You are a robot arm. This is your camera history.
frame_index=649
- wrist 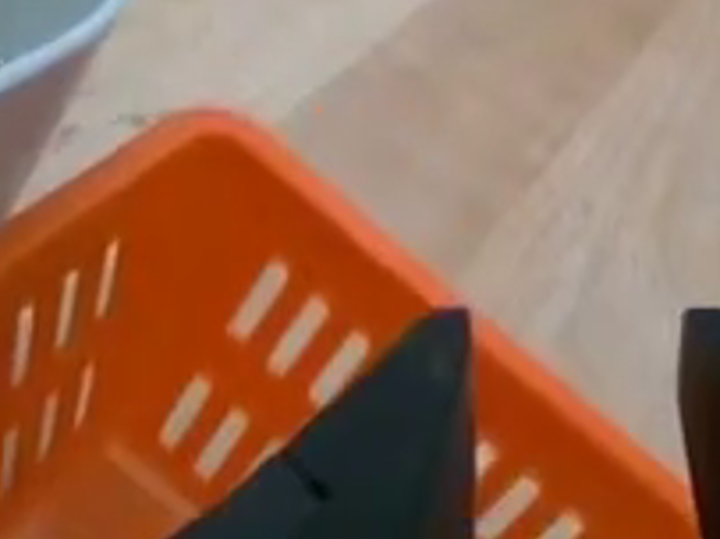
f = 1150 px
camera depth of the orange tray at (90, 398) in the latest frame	16.6 cm.
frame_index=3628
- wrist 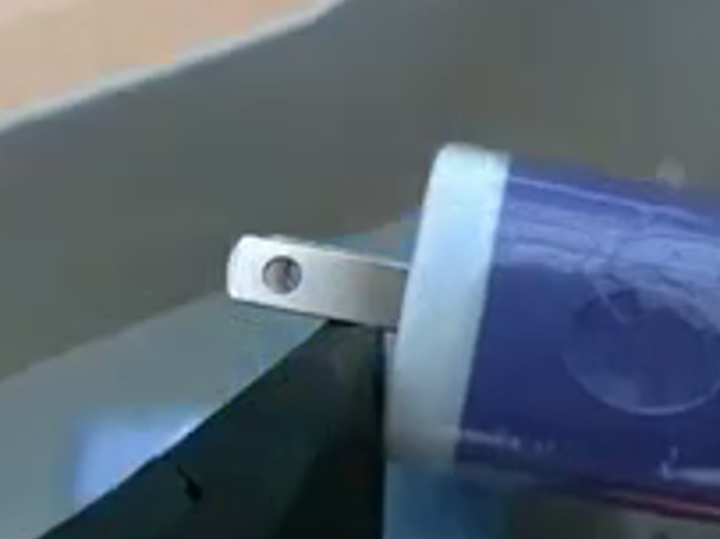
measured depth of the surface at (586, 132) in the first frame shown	27.0 cm.
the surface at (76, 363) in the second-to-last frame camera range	15.5 cm.
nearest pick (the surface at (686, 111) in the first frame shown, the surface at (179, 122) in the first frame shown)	The surface at (179, 122) in the first frame shown.
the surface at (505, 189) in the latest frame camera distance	9.7 cm.
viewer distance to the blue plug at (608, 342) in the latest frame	9.4 cm.
